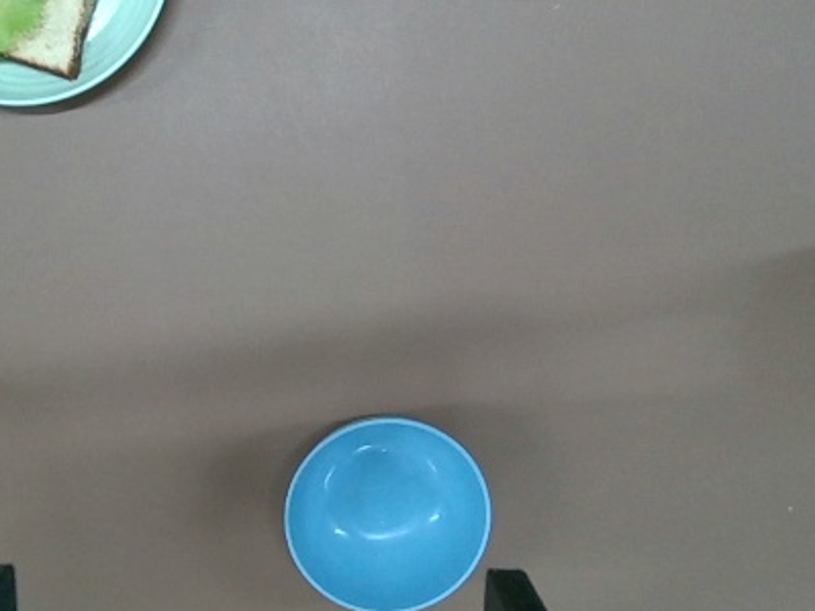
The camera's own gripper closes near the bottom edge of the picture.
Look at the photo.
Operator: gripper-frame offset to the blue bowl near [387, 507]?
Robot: 0.068 m right, 0.128 m down, 0.386 m forward
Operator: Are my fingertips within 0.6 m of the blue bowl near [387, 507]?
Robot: yep
